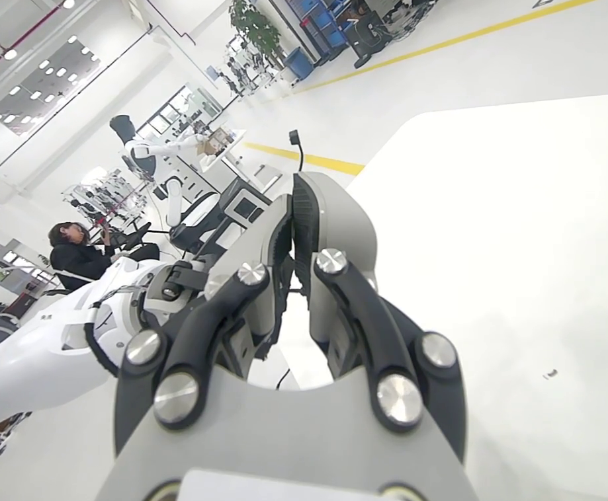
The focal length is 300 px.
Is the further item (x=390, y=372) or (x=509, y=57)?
(x=509, y=57)

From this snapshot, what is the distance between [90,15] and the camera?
4727 millimetres

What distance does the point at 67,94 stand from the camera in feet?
16.525

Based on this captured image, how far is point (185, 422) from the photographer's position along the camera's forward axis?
6.4cm

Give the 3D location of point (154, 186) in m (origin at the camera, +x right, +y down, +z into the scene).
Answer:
(-1.491, -0.644, 2.791)

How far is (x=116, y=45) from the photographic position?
16.542 feet

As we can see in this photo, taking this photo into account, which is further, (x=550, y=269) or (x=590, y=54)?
(x=590, y=54)

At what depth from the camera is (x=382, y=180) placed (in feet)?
2.034

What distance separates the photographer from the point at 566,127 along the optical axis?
406 millimetres

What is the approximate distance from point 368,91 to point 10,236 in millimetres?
6538

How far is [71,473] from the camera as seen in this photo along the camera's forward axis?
2032 mm

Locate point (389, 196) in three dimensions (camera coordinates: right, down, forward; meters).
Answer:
(0.167, -0.111, 0.577)

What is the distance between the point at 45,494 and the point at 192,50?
6.391 m

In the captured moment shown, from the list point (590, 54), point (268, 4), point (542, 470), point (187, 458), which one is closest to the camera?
point (187, 458)

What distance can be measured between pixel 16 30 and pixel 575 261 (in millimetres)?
7712

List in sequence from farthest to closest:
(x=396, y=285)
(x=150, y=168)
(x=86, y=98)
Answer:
(x=86, y=98) > (x=150, y=168) > (x=396, y=285)

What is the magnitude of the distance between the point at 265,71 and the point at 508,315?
5.699 meters

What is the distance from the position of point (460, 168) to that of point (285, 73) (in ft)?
17.331

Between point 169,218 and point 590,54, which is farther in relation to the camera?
point 169,218

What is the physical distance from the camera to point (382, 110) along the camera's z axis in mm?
2283

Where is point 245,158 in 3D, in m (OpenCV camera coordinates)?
(-0.827, -1.295, 3.917)

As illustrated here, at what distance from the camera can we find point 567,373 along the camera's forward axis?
0.955 ft

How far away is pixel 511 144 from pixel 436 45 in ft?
8.676
